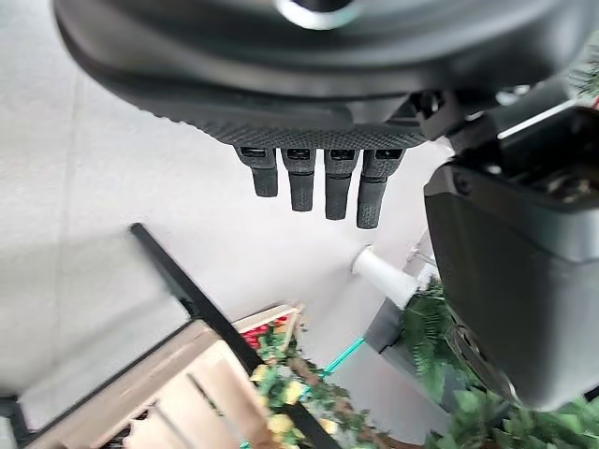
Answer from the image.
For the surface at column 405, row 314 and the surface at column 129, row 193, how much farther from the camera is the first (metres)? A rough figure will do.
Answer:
1.08
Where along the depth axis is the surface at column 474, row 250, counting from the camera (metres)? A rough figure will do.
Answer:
0.07
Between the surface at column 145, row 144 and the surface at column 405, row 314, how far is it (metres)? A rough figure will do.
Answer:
1.57
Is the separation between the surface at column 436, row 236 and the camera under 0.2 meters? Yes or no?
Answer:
Yes
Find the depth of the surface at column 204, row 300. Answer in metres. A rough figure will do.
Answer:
0.53
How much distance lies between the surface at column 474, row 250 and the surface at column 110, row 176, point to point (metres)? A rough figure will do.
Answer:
0.68
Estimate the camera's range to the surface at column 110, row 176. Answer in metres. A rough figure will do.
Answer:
0.57
